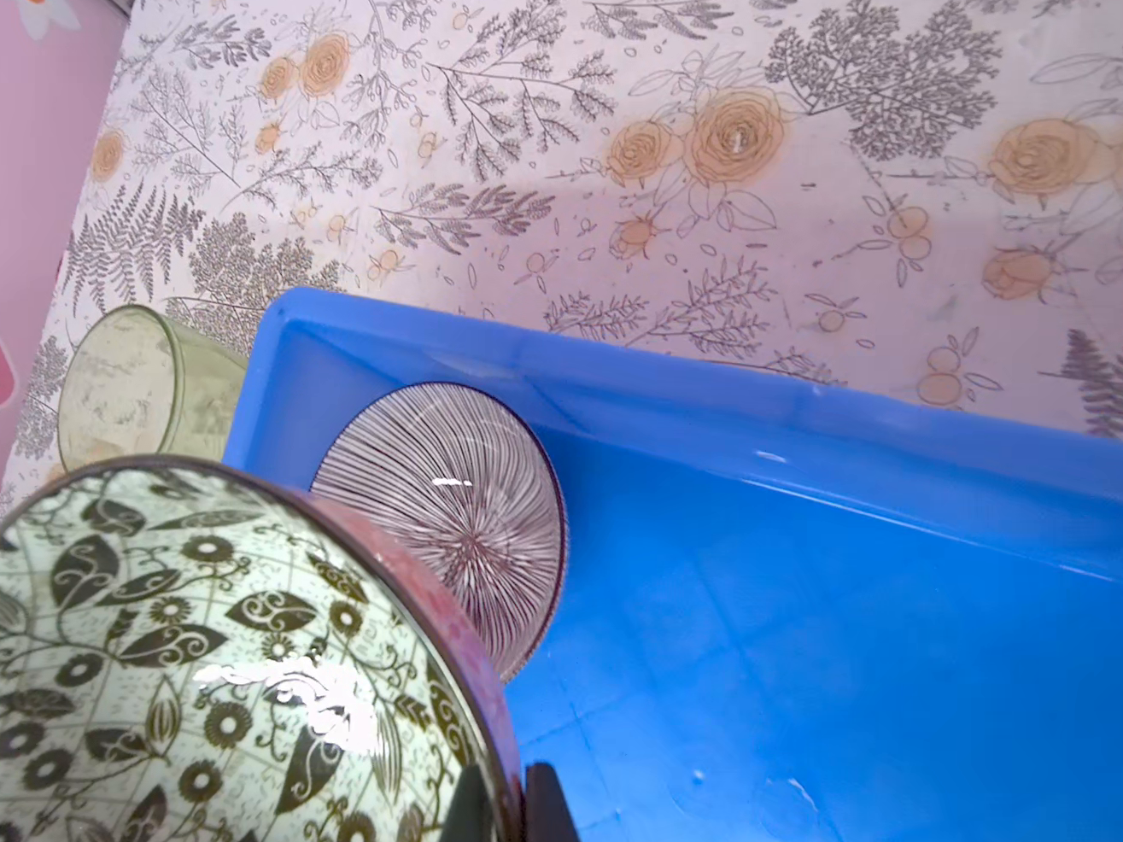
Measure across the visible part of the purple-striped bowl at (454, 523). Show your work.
True size ≈ 10.3 cm
Opposite edges: (367, 406), (558, 596)
Size in pixels = √((558 − 367)² + (596 − 406)²) = 269 px
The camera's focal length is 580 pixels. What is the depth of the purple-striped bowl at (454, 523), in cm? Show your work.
Depth = focal length × true size / size in pixels = 580 × 10.3 / 269 = 22.2 cm
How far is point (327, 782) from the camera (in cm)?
13.6
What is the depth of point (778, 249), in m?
0.23
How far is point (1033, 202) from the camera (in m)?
0.20
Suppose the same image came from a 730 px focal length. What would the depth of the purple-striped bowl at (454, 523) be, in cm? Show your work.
Depth = focal length × true size / size in pixels = 730 × 10.3 / 269 = 28.0 cm
